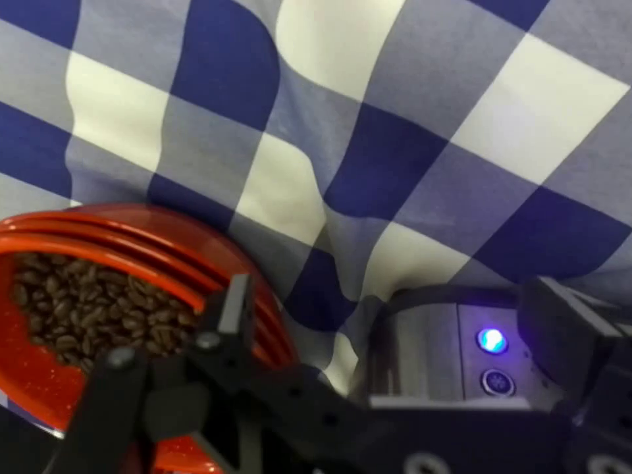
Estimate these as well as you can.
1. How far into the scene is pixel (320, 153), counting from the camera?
The depth is 0.194 m.
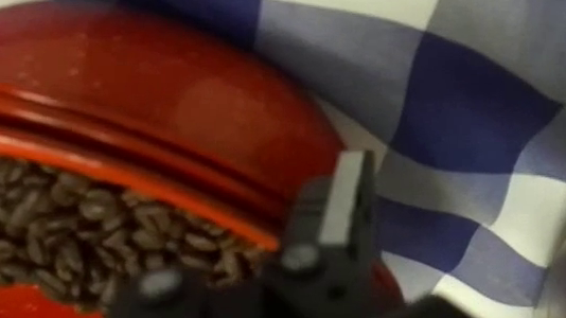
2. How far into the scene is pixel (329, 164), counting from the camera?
The depth is 0.184 m.
